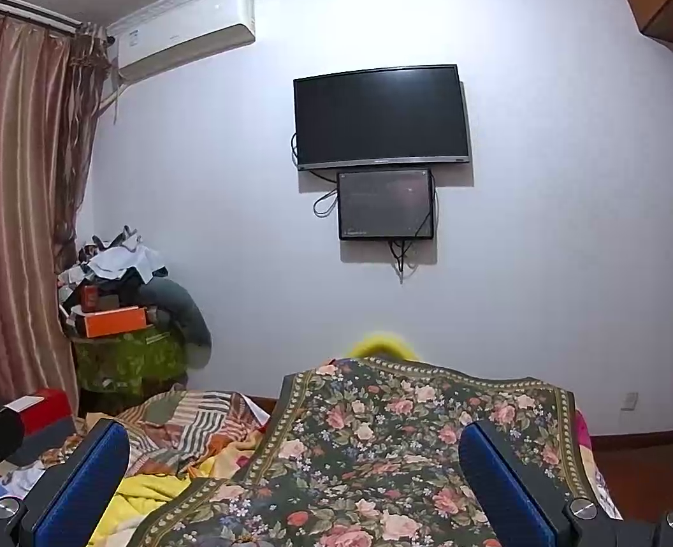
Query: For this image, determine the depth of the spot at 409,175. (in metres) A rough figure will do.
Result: Its depth is about 1.5 m.
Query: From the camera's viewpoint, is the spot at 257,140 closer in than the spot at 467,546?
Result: no
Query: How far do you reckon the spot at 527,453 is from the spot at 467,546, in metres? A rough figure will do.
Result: About 0.5 m apart.
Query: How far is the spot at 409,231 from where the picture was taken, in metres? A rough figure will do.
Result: The depth is 1.6 m.
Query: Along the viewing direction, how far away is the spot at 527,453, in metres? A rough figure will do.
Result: The camera is 0.7 m from the spot at 527,453.
